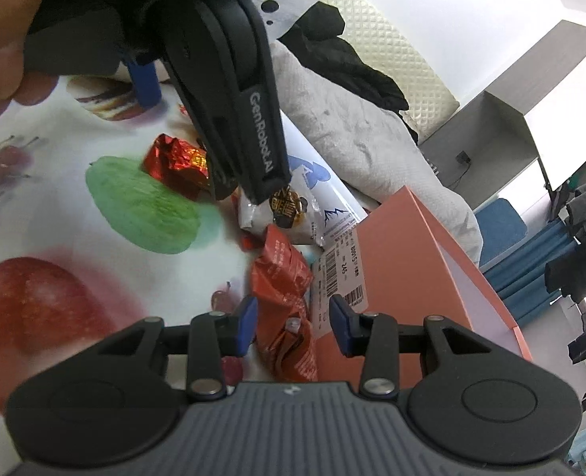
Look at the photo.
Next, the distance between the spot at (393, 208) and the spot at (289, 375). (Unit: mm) 147 millimeters
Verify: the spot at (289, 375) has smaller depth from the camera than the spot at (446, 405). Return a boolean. false
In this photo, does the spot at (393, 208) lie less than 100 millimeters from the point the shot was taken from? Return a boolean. false
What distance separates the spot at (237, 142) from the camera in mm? 110 millimeters
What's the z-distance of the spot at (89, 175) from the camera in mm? 164 millimeters
